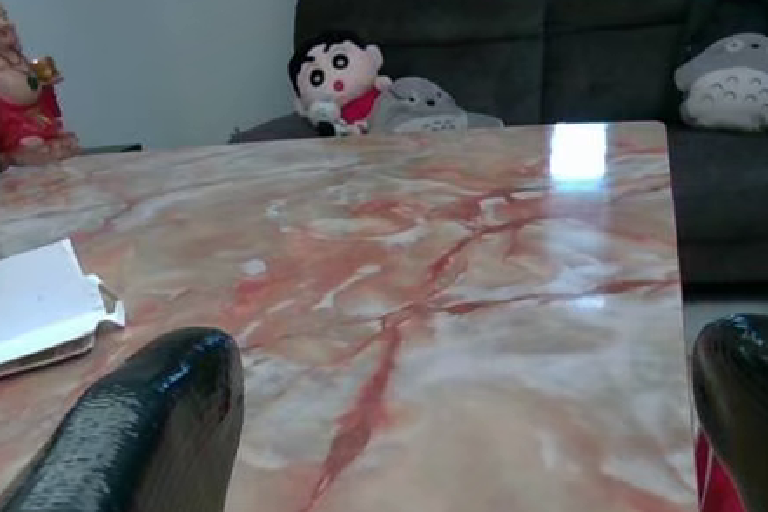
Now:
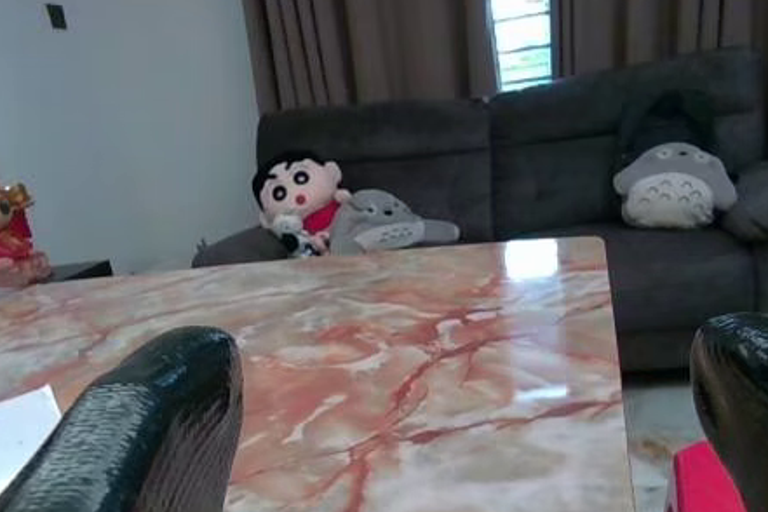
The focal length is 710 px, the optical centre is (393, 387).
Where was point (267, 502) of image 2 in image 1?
[293, 365]
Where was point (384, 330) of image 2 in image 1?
[422, 205]
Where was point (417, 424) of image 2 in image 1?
[454, 295]
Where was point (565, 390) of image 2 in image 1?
[616, 269]
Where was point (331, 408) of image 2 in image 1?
[363, 278]
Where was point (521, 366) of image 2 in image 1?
[569, 244]
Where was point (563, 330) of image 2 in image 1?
[616, 210]
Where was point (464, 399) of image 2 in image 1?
[506, 273]
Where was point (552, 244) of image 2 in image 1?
[608, 127]
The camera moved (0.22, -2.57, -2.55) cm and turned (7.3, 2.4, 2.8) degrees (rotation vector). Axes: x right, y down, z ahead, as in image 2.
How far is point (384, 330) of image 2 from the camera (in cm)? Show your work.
Match in image 1: (422, 205)
Lens distortion: small
Corrected for the turn = (422, 205) rotated by (-7.3, -2.4, -2.8) degrees = (385, 298)
Disparity in y = 298 - 330 = -32 px
Pixels from centre = 298 - 387 = -89 px
Depth = (focal length · move down - pixels from centre · move ahead) / disparity = (710 · (-2.57) - (-89) · (-2.55)) / (-32) = (-1824.7 - 226.95) / (-32) = -2051.65 / (-32) = 64.1 cm
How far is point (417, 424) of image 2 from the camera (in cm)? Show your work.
Match in image 1: (454, 295)
Lens distortion: small
Corrected for the turn = (454, 295) rotated by (-7.3, -2.4, -2.8) degrees = (421, 384)
Disparity in y = 384 - 424 = -40 px
Pixels from centre = 384 - 387 = -3 px
Depth = (focal length · move down - pixels from centre · move ahead) / disparity = (710 · (-2.57) - (-3) · (-2.55)) / (-40) = (-1824.7 - 7.65) / (-40) = -1832.35 / (-40) = 45.8 cm
